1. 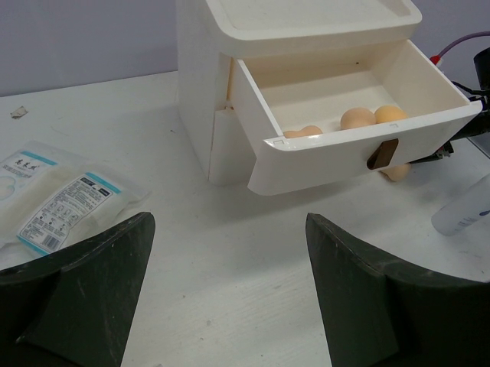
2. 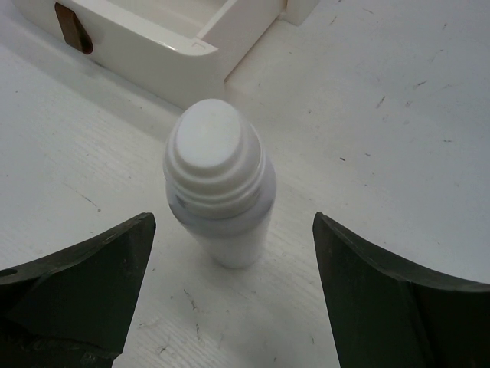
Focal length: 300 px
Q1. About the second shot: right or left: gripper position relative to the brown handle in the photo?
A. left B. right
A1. B.

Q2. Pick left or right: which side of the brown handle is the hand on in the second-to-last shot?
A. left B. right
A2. A.

